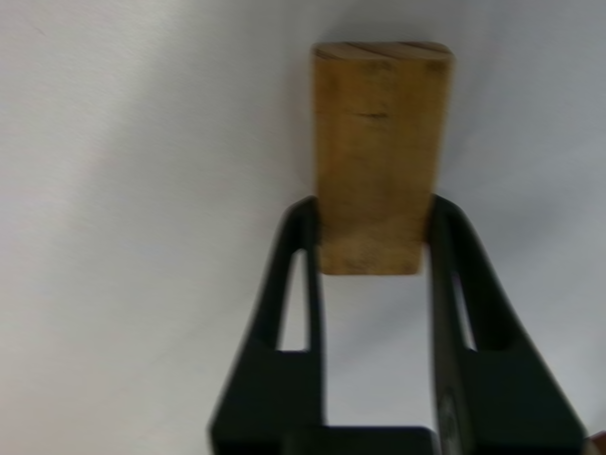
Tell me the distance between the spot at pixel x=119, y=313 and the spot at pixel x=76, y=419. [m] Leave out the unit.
0.10
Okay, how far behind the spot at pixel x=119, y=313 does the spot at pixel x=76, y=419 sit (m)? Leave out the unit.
0.05
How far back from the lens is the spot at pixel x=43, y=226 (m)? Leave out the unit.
0.20
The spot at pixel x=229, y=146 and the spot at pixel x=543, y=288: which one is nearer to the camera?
spot at pixel x=229, y=146
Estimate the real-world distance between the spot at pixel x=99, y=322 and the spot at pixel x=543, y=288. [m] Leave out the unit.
0.23
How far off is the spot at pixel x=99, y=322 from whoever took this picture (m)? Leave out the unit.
0.23
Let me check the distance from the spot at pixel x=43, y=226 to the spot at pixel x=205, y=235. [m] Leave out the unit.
0.07
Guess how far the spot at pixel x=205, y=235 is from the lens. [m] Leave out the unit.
0.20
